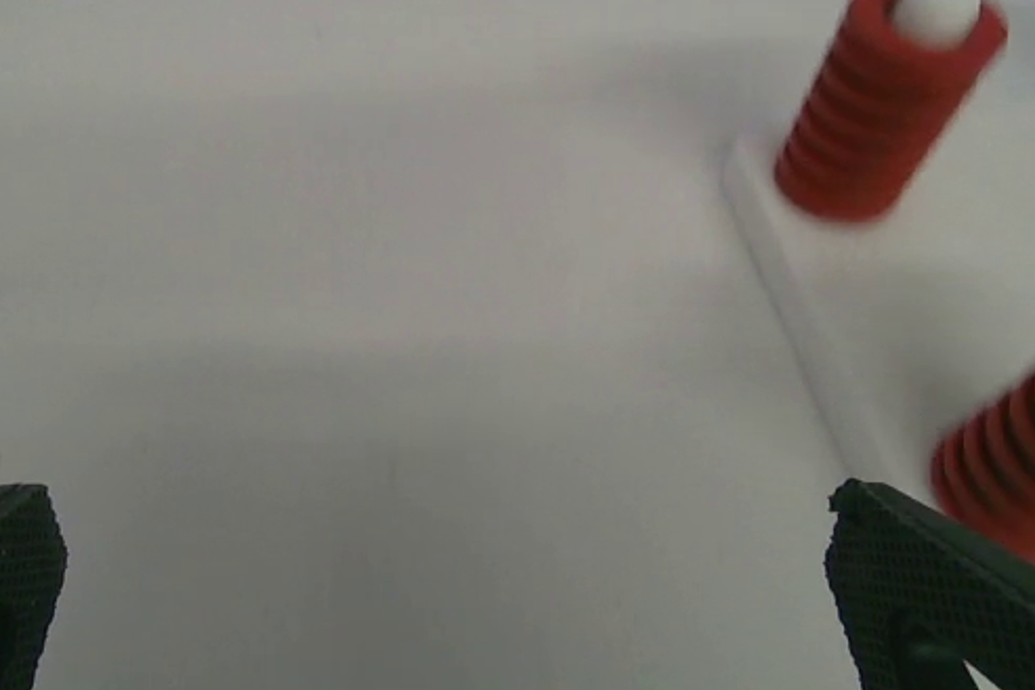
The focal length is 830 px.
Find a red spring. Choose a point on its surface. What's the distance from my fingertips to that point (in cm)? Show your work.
Where the fingertips would meet: pixel (436, 543), depth ≈ 9.5 cm
Red spring: pixel (886, 93), depth ≈ 16.4 cm
Ahead = object depth - fingertip depth = 16.4 - 9.5 = 6.9 cm
Right of the fingertips ≈ 9.1 cm
Down from the fingertips ≈ -6.5 cm
Straight-line distance = sqrt(ahead^2 + right^2 + down^2) = sqrt(6.9^2 + 9.1^2 + (-6.5)^2) = 13.1 cm
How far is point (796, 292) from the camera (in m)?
0.188
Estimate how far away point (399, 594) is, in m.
0.161
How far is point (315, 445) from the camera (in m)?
0.179
